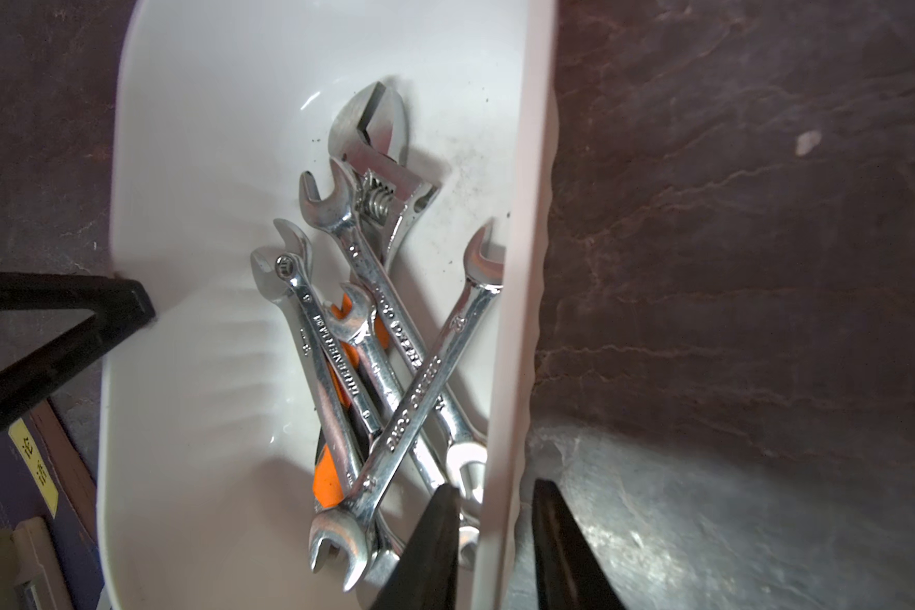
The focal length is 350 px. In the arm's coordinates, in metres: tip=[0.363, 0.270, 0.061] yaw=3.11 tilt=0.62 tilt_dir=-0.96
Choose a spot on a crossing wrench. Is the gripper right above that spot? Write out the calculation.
Crossing wrench: pixel (425, 387)
Spot straight below the gripper: (493, 506)
Gap right in the picture ≈ -0.044 m
Gap up in the picture ≈ 0.022 m
Picture right, in the arm's axes = (cos(yaw), sin(yaw)) = (cos(3.11), sin(3.11)) = (-1.000, 0.032)
Picture up, in the arm's axes = (-sin(yaw), cos(yaw)) = (-0.032, -1.000)
Move = gap right × picture right + gap up × picture up = -0.044 × (-1.000, 0.032) + 0.022 × (-0.032, -1.000) = (0.043, -0.023) m
Target = tip + move = (0.363, 0.270) + (0.043, -0.023) = (0.406, 0.247) m
Length of the move = √(0.043² + (-0.023)²) = 0.049 m
Lined up (within 0.02 m)? 0.049 ≥ 0.02, so no
